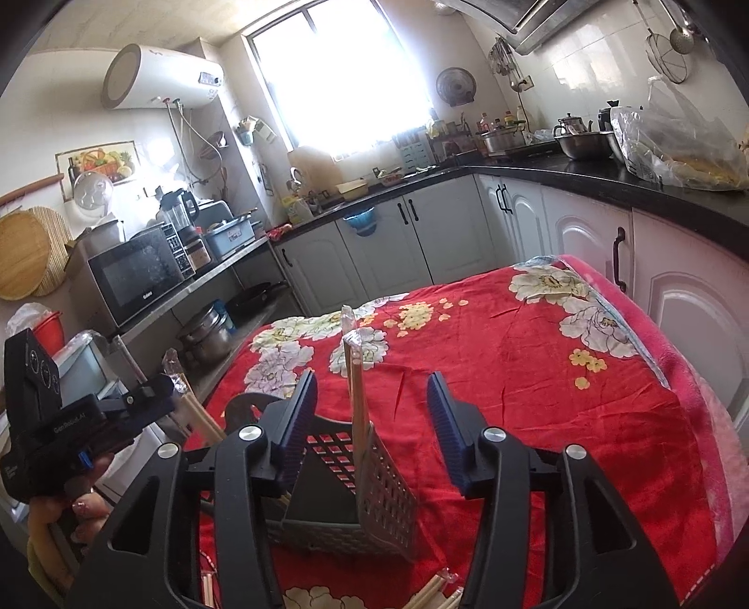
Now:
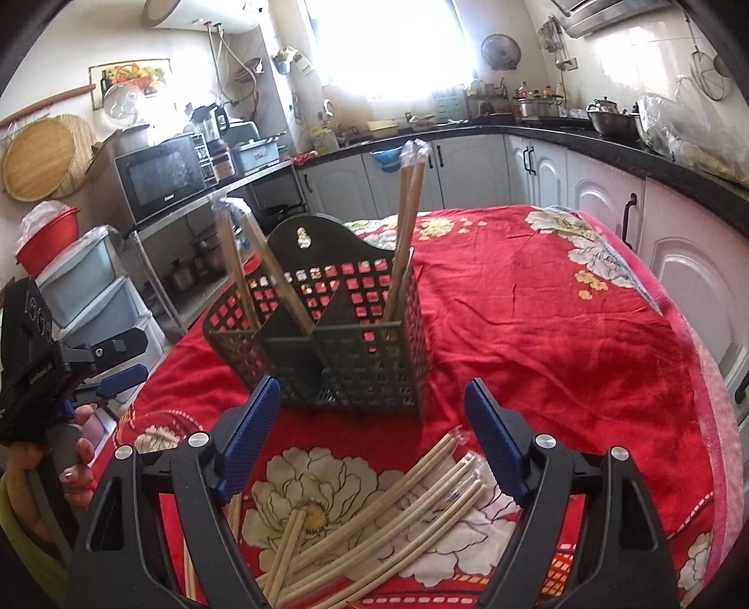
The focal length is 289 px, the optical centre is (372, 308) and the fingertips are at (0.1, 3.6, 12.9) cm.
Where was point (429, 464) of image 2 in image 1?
[420, 601]
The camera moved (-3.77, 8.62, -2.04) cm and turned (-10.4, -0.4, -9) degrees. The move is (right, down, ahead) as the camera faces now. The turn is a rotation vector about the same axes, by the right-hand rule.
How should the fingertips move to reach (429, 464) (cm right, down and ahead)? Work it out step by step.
Match in image 1: (420, 601)
Lens distortion: too large to triangulate
Depth by eye ≈ 18.7 cm
Right of the camera ≈ 4.2 cm
Down from the camera ≈ 11.4 cm
From the fingertips = (right, down, depth) - fingertips = (4.2, 11.4, 18.7) - (0.1, 3.6, 12.9) = (4.1, 7.8, 5.8) cm
Would closing now pinch that exact spot? no
